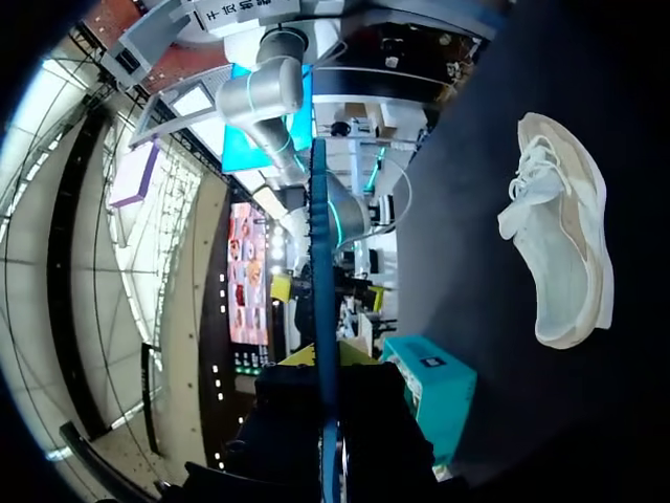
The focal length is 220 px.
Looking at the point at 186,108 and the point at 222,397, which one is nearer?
the point at 186,108

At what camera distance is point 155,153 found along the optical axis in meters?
1.54

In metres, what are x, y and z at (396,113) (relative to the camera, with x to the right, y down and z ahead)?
(0.580, -1.306, 1.655)

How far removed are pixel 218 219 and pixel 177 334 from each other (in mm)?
3445

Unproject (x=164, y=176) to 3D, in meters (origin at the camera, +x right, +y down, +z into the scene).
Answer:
(-3.901, -1.871, 3.809)

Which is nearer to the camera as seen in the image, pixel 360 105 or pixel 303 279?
pixel 303 279

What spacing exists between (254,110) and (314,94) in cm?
159.1

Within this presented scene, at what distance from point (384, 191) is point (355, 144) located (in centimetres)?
195.7

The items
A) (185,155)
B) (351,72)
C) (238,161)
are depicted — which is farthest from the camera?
(185,155)

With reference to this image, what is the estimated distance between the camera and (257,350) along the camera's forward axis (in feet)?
19.73

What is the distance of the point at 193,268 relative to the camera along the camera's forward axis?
4.97 meters

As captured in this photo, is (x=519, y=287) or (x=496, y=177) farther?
(x=496, y=177)

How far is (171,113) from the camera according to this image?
229.2 centimetres

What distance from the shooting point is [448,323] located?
0.52 meters

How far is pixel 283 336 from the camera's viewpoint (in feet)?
20.17

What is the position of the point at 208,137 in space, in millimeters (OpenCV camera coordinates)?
(-2076, -2000, 2902)

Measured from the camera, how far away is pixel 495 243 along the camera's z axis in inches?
13.32

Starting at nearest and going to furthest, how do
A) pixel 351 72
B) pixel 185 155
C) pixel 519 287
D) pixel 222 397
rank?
pixel 519 287, pixel 351 72, pixel 185 155, pixel 222 397

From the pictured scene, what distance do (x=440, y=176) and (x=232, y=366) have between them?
7.28 m

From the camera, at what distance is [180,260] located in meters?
4.63

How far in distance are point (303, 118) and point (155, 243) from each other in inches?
190.69

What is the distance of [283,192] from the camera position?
586.6cm

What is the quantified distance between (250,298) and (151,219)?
3566 millimetres
